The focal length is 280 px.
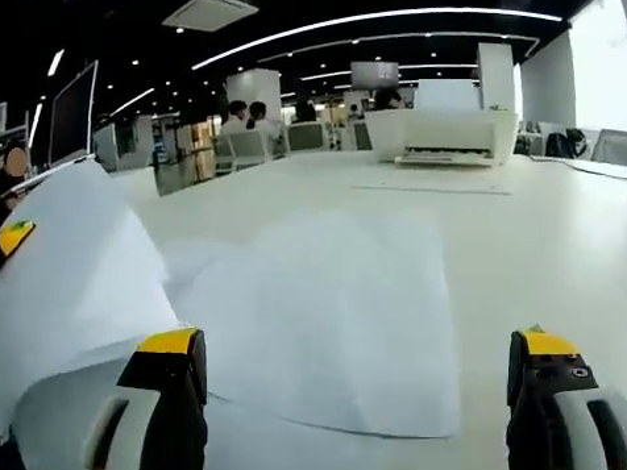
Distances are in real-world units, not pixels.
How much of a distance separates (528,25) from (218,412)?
221.14 inches

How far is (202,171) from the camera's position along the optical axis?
4.691 m

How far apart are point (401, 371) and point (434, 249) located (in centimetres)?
14.5

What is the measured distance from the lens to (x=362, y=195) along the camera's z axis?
1.431 feet

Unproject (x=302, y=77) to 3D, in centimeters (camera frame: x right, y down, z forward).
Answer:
(-32.6, -321.7, 505.1)

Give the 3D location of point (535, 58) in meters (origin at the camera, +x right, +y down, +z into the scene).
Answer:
(4.264, -3.453, 3.292)

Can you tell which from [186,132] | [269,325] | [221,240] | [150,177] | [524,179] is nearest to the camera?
[269,325]

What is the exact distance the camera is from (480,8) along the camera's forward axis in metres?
2.307

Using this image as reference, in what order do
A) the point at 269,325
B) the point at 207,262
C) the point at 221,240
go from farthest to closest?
the point at 221,240 > the point at 207,262 > the point at 269,325

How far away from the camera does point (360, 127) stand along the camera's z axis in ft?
6.968

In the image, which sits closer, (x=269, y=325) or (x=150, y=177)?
(x=269, y=325)

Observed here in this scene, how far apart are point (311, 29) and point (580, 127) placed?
4.574 metres

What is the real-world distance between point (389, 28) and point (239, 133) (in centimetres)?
351.9

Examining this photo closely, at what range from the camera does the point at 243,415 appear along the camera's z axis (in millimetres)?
109

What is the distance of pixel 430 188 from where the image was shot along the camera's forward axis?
43.3cm

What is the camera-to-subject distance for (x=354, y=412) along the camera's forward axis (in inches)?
4.17

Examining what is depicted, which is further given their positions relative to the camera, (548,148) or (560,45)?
(560,45)

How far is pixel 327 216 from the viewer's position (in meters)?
0.358

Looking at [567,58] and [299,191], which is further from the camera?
[567,58]

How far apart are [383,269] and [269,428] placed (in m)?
0.156

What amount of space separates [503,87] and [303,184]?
5.621 metres

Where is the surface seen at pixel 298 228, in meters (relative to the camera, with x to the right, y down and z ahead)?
(-0.018, -0.008, 0.330)

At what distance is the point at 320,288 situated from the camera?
0.680ft
